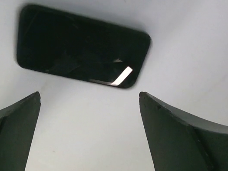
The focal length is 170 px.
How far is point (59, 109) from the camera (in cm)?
23.8
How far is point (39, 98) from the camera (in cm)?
15.0
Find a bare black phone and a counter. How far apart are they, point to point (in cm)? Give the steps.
Bare black phone: pixel (81, 53), depth ≈ 20.0 cm
Counter: pixel (176, 9), depth ≈ 18.1 cm
Offset across the image ≈ 11.3 cm
Depth offset = 20.0 - 18.1 = 1.9 cm
Distance = sqrt(offset across the image^2 + depth offset^2) = sqrt(11.3^2 + 1.9^2) = 11.5 cm
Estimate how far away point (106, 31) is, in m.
0.19
